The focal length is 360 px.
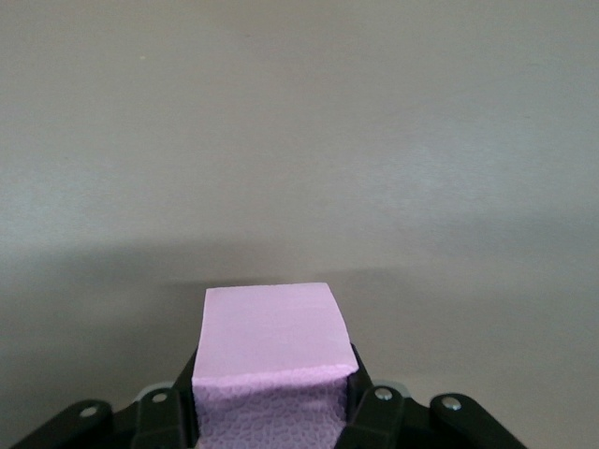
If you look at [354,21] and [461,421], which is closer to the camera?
[461,421]

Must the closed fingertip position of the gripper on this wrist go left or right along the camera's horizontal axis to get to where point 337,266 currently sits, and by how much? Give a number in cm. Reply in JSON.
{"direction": "right", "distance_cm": 3.7}

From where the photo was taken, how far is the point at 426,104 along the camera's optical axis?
26.5cm

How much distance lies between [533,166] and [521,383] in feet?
0.540

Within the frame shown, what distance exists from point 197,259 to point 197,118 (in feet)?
0.336

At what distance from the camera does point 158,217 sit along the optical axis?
263 millimetres

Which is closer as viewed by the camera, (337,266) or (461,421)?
(461,421)

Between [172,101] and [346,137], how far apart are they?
12.9 cm

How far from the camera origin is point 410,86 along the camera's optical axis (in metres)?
0.264

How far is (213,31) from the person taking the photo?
0.259 meters

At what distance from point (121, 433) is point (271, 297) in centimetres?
7.8

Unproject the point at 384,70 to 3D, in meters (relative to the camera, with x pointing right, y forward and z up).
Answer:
(0.060, 0.263, 0.114)

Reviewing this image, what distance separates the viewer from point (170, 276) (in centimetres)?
26.5

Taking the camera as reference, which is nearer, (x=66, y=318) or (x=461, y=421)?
(x=461, y=421)

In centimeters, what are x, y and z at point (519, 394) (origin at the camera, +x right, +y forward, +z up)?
(16.7, 27.4, -12.9)

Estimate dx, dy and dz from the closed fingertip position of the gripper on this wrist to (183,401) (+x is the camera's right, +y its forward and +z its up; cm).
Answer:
(-2.7, -4.7, 0.3)

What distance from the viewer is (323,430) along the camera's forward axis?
4.79 inches

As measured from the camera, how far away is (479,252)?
0.886 feet

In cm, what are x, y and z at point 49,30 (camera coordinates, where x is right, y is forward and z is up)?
(-18.0, 25.6, 14.0)

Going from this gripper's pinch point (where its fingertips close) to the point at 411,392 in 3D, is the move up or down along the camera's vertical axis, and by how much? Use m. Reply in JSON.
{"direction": "down", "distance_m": 0.066}

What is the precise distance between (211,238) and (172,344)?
0.277 feet

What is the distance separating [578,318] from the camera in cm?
27.4

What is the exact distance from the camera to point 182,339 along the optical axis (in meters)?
0.266

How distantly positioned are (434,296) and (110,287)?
23.9cm

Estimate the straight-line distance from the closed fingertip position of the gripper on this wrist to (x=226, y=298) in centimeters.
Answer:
3.6
